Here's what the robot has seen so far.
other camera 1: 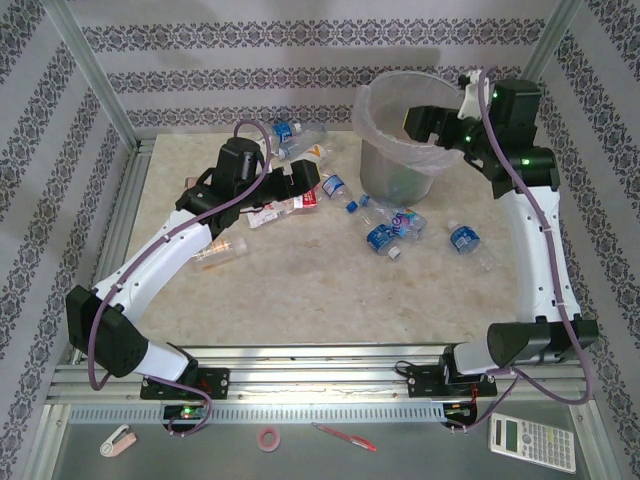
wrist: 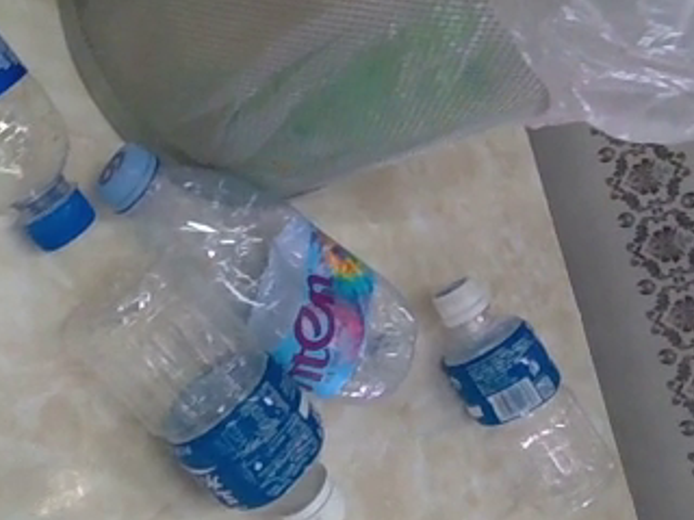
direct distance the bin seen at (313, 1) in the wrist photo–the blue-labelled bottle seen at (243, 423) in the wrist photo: 183 mm
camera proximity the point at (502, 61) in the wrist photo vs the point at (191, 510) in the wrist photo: the point at (502, 61) in the wrist photo
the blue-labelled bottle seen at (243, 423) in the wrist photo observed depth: 377 mm
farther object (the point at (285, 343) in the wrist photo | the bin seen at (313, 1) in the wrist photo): the point at (285, 343) in the wrist photo
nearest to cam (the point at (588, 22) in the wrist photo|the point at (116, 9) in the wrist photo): the point at (588, 22) in the wrist photo
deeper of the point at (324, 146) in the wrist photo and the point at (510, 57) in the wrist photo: the point at (324, 146) in the wrist photo
